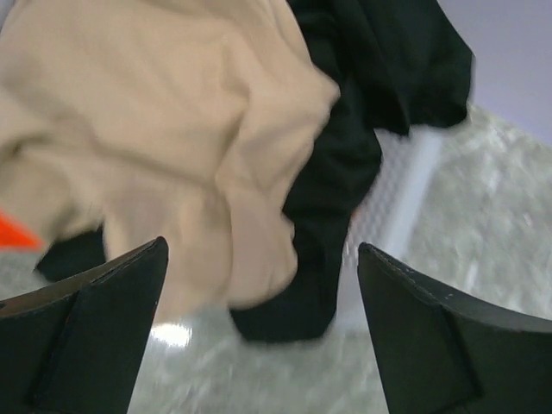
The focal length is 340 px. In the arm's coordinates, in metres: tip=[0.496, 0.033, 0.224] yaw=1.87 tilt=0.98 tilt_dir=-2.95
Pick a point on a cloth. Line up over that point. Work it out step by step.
Cloth: at (167, 118)
Spot straight below the gripper: (248, 246)
Offset right in the image ≈ -0.054 m
Offset up in the image ≈ 0.080 m
Image right, in the arm's axes = (cos(yaw), sin(yaw)) = (cos(1.87), sin(1.87)) = (-0.295, 0.956)
Image up, in the arm's axes = (-sin(yaw), cos(yaw)) = (-0.956, -0.295)
Move = offset right × image right + offset up × image up = -0.054 × (-0.295, 0.956) + 0.080 × (-0.956, -0.295) = (-0.061, -0.075) m
Goal = tip + move = (0.496, 0.033) + (-0.061, -0.075) = (0.435, -0.042) m
Distance to move = √((-0.061)² + (-0.075)²) = 0.097 m
Lined up to begin with (within 0.02 m)? 0.097 ≥ 0.02, so no
